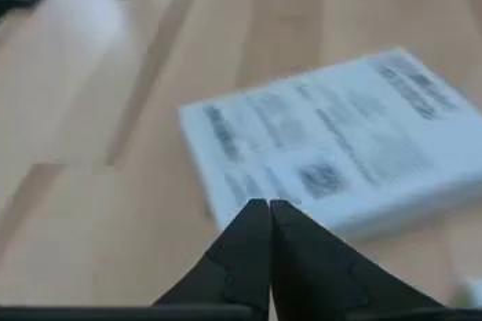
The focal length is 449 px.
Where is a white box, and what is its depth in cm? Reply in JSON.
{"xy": [362, 157], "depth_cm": 17.7}
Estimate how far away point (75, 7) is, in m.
0.34
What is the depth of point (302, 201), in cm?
16.4
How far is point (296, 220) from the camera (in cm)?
9.1
